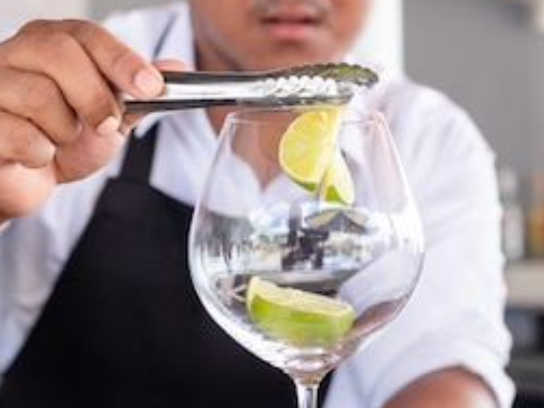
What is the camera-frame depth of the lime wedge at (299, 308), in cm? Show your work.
Opposite edges: (245, 301), (350, 330)
Actual size across the line of sight ≈ 6.1 cm
Apparent size = √((350 − 245)² + (330 − 301)²) = 109 px
Focal length ≈ 1440 px
Distance = focal length × actual size ÷ apparent size = 1440 × 6.1 ÷ 109 = 80.6 cm
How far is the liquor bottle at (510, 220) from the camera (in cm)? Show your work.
Opposite edges: (508, 166), (514, 262)
Actual size across the line of sight ≈ 33.3 cm
Apparent size = √((514 − 508)² + (262 − 166)²) = 96 px
Distance = focal length × actual size ÷ apparent size = 1440 × 33.3 ÷ 96 = 499.5 cm
